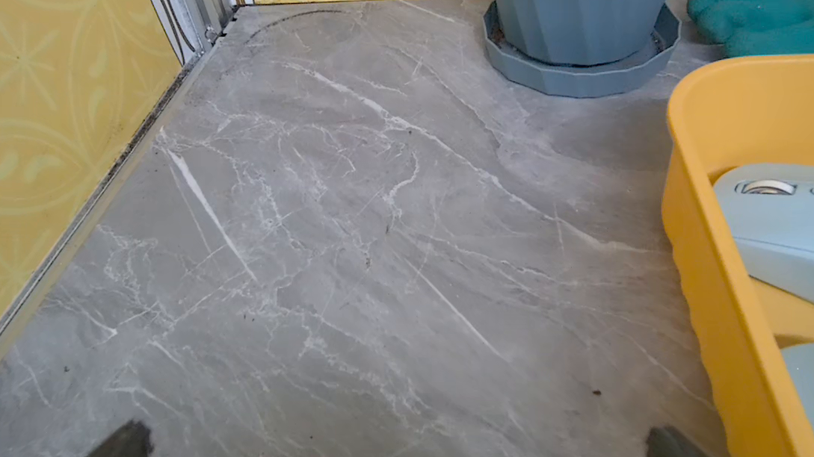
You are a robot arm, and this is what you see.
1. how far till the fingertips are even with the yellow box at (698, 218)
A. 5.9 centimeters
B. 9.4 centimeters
B
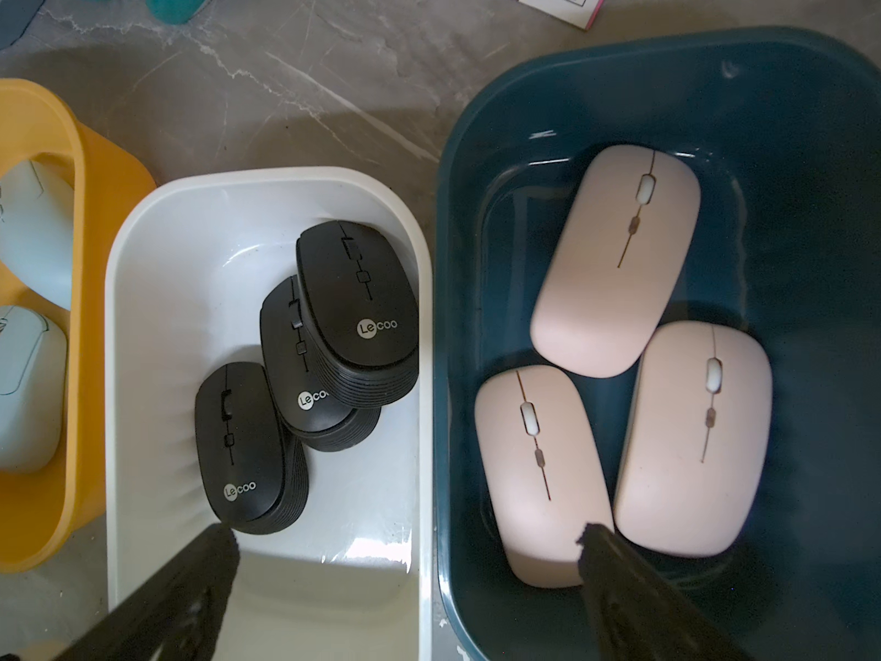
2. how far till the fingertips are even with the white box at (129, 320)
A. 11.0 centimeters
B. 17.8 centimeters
A
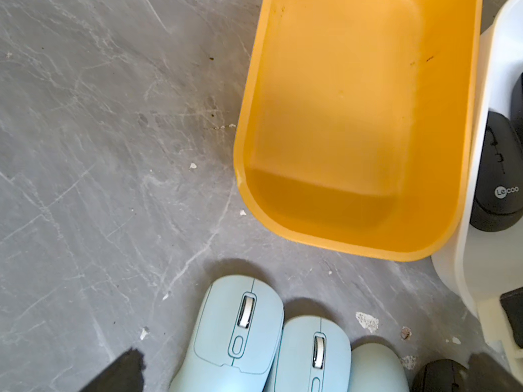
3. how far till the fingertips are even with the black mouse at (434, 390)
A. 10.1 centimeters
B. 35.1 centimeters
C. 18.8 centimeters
A
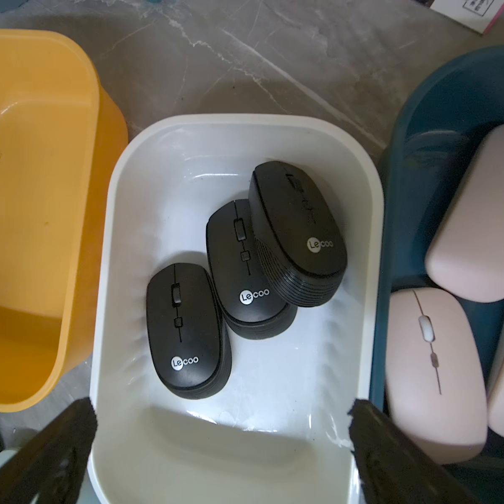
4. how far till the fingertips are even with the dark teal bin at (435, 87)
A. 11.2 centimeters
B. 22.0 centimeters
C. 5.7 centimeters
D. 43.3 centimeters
A
